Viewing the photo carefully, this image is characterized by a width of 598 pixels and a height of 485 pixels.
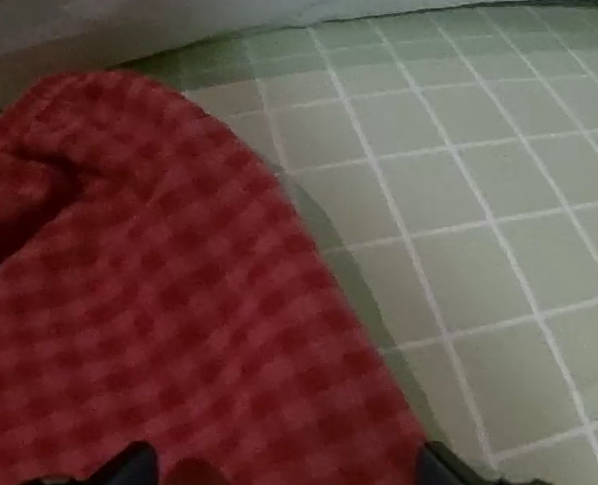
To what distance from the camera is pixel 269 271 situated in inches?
7.25

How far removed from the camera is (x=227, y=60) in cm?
30.0

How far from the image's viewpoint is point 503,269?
0.207 m

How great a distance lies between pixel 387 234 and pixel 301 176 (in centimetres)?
4.5

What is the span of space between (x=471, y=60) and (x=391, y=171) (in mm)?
103

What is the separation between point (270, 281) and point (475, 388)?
2.91 inches

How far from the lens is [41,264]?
206 mm

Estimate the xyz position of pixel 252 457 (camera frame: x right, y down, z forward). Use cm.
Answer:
(-1.2, 5.5, 14.4)

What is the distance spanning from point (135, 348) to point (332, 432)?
7.9 centimetres

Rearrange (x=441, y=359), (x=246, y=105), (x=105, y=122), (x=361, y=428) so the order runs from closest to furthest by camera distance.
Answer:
(x=361, y=428) → (x=441, y=359) → (x=105, y=122) → (x=246, y=105)

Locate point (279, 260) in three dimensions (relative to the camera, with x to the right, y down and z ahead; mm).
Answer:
(-6, 6, 185)

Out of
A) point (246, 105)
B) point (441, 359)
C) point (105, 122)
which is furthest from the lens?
point (246, 105)

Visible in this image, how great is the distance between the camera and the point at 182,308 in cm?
19.1

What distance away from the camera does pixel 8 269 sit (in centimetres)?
20.4

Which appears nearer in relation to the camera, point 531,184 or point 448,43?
point 531,184

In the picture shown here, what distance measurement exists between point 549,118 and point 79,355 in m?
0.233

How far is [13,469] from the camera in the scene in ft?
0.505

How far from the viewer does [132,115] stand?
0.229 metres

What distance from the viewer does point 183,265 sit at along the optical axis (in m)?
0.198

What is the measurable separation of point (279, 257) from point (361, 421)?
0.063 metres

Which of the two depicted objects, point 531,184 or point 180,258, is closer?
point 180,258

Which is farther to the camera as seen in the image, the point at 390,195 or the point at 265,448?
the point at 390,195

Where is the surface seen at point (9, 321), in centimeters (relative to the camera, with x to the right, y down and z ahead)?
(-10.3, 2.6, 19.1)
